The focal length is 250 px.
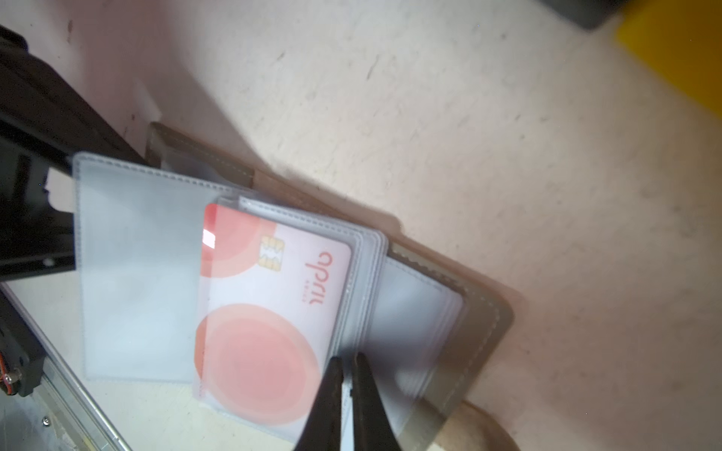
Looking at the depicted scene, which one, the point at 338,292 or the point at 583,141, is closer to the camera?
the point at 583,141

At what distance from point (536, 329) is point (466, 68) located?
7.7 cm

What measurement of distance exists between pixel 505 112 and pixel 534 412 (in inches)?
3.58

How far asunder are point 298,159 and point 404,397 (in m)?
0.091

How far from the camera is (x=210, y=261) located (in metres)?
0.097

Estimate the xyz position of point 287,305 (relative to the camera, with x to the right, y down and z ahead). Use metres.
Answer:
(-0.023, 0.029, 0.096)

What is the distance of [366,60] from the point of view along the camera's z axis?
78 mm

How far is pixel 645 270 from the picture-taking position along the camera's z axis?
6.6 centimetres

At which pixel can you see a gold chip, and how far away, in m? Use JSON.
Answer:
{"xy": [272, 254], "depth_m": 0.092}

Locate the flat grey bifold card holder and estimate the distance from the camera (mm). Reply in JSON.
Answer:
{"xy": [480, 304], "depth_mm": 81}

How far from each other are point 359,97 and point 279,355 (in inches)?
3.78

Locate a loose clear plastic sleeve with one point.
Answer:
(136, 273)

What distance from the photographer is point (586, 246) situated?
69mm

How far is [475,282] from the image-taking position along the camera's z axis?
0.270ft

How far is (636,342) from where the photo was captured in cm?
7.0

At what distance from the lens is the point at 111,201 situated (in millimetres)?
84

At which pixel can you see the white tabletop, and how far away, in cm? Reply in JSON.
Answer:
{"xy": [468, 117], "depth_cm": 7.2}

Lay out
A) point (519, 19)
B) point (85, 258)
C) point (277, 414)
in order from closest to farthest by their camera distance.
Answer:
point (519, 19) < point (85, 258) < point (277, 414)

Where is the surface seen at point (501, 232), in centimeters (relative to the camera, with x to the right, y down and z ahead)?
(4.6, 0.2, 7.6)

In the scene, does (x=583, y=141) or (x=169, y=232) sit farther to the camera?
(x=169, y=232)

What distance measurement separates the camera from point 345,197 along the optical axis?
0.299 ft
